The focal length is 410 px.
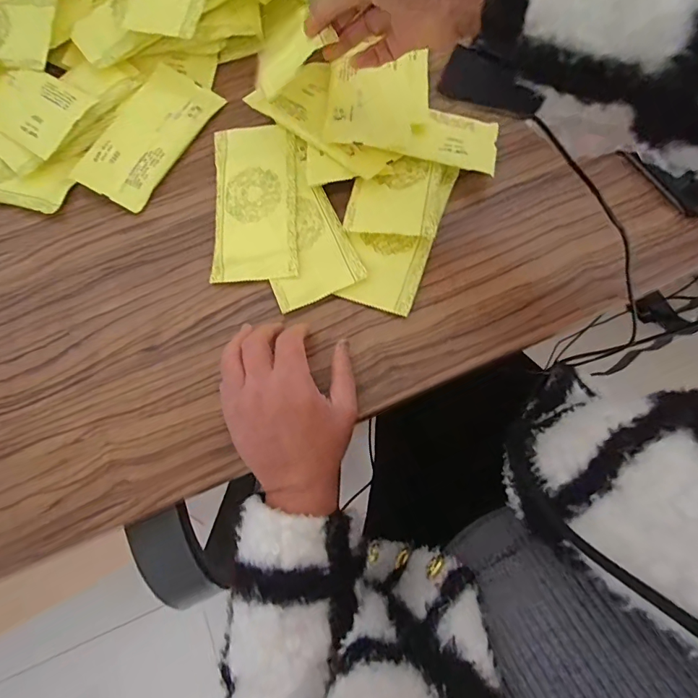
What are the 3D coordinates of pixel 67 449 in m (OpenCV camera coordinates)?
(-0.243, 0.086, 0.356)

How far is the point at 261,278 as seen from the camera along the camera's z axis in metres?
0.392

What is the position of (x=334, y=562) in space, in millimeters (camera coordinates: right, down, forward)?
(-10, 157, 303)

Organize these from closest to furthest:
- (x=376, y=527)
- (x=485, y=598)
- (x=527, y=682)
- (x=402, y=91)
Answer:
(x=527, y=682) < (x=485, y=598) < (x=402, y=91) < (x=376, y=527)

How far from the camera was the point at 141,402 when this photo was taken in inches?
14.28

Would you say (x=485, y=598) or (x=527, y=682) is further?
(x=485, y=598)

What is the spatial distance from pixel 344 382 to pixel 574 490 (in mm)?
173

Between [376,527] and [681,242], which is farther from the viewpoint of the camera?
[376,527]

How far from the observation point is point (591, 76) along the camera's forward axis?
9.19 inches

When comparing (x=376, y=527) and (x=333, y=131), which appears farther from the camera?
(x=376, y=527)

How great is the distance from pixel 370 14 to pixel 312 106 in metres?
0.104

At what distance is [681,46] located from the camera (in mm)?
205

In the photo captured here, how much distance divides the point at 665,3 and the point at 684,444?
21.3cm

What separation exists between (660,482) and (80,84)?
24.26 inches

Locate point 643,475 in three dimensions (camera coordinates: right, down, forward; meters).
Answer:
(0.144, 0.062, 0.201)

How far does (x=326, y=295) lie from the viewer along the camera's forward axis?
38.3 cm

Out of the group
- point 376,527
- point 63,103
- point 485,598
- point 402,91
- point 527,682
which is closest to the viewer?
point 527,682

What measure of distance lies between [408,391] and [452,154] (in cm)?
23.3

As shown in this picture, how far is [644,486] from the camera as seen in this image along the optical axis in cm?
19.8

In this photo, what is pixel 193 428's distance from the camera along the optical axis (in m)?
0.363

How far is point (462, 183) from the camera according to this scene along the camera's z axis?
41.9 cm

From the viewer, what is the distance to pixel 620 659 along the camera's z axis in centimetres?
19.3

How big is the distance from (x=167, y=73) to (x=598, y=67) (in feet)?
1.492
